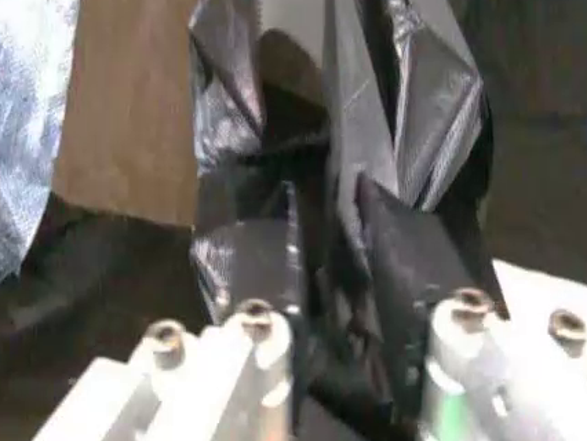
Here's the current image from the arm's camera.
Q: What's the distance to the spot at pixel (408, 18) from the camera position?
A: The spot at pixel (408, 18) sits about 13.9 centimetres away.
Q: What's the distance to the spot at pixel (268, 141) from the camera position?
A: The spot at pixel (268, 141) sits about 14.1 centimetres away.
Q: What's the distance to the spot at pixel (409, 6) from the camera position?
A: The spot at pixel (409, 6) sits about 13.9 centimetres away.
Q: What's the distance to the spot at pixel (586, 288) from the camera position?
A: The spot at pixel (586, 288) sits about 33.9 centimetres away.
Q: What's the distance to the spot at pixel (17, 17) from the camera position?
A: The spot at pixel (17, 17) sits about 13.6 centimetres away.
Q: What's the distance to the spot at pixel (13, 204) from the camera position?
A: The spot at pixel (13, 204) sits about 14.3 centimetres away.
